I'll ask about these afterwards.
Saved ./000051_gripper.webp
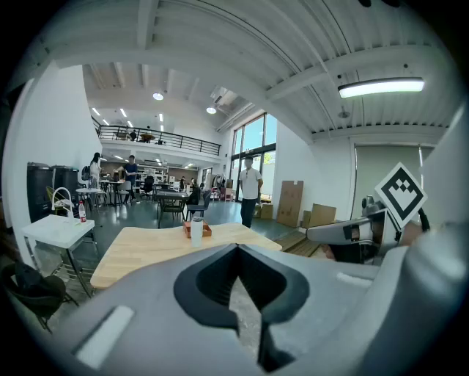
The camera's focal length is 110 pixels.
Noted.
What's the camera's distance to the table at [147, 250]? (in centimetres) approximately 61 cm
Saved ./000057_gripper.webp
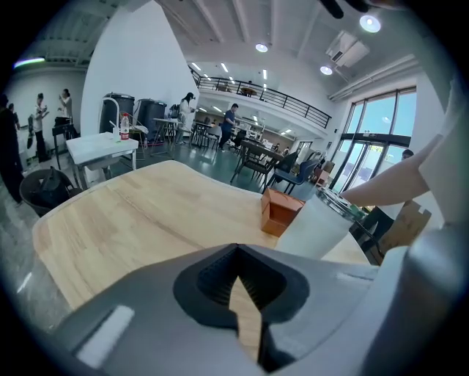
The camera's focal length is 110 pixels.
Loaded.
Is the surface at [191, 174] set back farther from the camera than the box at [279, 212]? yes
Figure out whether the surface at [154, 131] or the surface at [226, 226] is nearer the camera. the surface at [226, 226]
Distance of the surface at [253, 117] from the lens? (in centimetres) approximately 558 cm
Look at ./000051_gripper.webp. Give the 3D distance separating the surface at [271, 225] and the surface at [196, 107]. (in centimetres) approximately 749 cm
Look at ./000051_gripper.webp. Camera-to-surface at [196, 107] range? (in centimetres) approximately 572 cm
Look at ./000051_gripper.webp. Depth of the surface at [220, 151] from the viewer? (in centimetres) approximately 707 cm
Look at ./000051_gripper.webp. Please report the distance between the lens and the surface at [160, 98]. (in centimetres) approximately 368 cm
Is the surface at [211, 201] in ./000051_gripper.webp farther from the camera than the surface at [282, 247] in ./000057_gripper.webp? yes
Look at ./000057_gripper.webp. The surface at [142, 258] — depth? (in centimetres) approximately 18 cm
